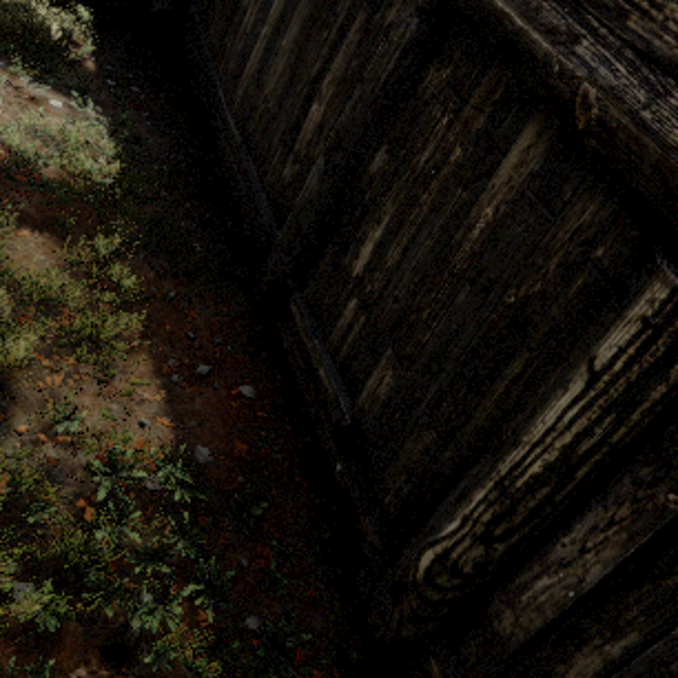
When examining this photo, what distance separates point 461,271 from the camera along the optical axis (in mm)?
3459

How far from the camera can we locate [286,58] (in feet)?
17.9

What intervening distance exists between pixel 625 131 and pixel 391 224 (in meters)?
1.63

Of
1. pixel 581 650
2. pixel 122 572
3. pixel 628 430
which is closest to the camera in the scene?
pixel 628 430

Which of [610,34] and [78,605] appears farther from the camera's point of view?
[78,605]

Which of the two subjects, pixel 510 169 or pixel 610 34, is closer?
pixel 610 34

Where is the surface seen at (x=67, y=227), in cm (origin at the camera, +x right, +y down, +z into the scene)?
(-189, -80, 494)

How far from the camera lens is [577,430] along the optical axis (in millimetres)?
2678

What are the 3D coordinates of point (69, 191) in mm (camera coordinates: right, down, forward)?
(-2017, -1125, 5291)

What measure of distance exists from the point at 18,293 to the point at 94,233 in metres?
0.89

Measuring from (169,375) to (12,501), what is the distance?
1202mm

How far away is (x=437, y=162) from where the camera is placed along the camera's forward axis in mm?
3687

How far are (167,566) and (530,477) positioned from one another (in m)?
1.88

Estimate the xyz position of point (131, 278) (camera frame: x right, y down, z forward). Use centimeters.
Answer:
(-137, -42, 469)

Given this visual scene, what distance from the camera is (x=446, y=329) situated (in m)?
3.55

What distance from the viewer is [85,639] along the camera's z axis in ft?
10.7

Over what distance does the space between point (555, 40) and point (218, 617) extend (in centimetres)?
308

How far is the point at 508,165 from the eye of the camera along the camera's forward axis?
3216mm

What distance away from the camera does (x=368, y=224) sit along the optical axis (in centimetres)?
419

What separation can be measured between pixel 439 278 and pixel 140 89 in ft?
16.0

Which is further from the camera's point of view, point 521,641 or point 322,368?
point 322,368

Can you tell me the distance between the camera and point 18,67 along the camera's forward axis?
620 cm

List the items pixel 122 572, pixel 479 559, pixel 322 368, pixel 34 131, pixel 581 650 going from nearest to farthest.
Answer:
pixel 581 650 < pixel 479 559 < pixel 122 572 < pixel 322 368 < pixel 34 131
